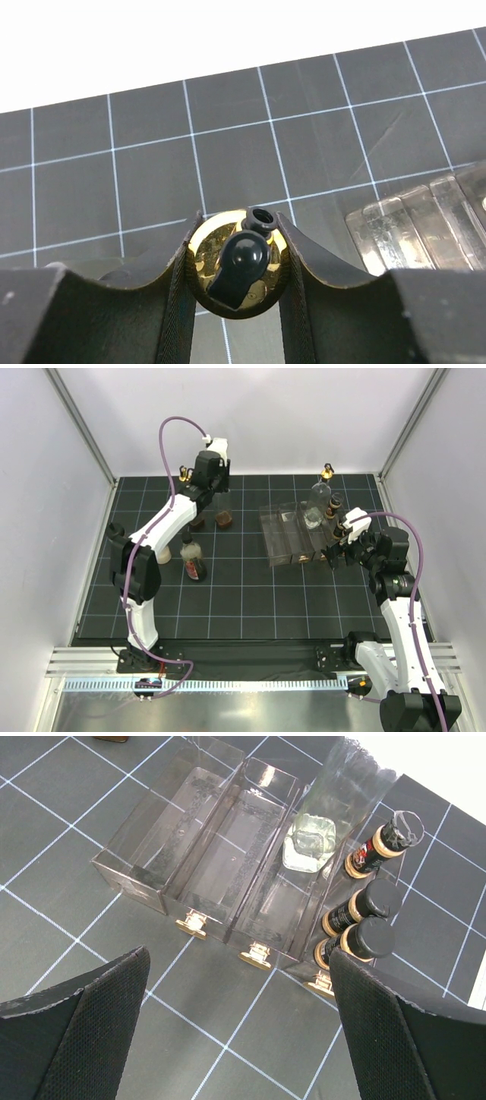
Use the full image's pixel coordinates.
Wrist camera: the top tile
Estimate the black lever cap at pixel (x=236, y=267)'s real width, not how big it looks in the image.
0.013 meters
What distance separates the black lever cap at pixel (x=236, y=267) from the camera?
0.086 meters
